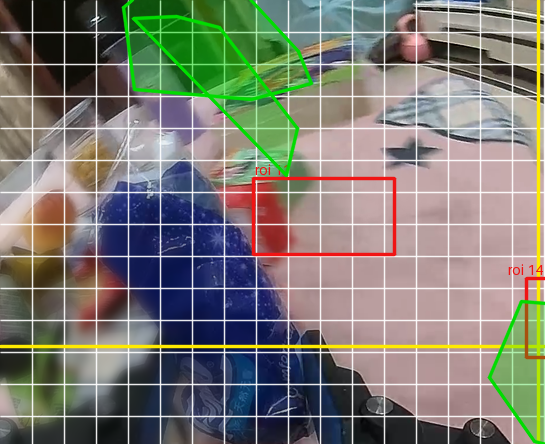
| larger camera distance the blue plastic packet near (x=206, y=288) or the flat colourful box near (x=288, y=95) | The flat colourful box. |
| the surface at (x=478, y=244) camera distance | 17.6 cm. |
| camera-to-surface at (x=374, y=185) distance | 25.8 cm. |
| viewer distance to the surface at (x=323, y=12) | 160.4 cm. |
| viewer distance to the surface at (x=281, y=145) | 36.8 cm. |
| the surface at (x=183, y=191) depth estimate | 10.3 cm. |
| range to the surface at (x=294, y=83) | 38.4 cm. |
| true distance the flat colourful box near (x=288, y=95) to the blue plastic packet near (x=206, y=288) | 30.7 cm. |
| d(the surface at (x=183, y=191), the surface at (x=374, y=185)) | 18.5 cm. |
